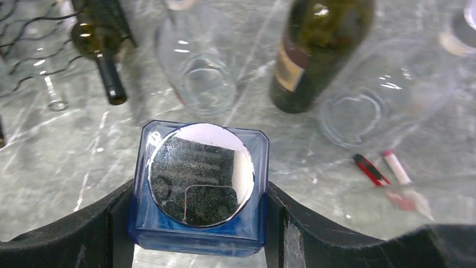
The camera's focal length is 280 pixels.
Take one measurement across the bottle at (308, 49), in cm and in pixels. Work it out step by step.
True size ≈ 6.2 cm
Endpoints: (282, 41), (345, 61)
Size in pixels = √((345 − 282)² + (61 − 41)²) = 66 px
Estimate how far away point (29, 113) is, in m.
0.46
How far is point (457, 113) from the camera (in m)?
0.40
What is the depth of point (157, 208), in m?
0.12
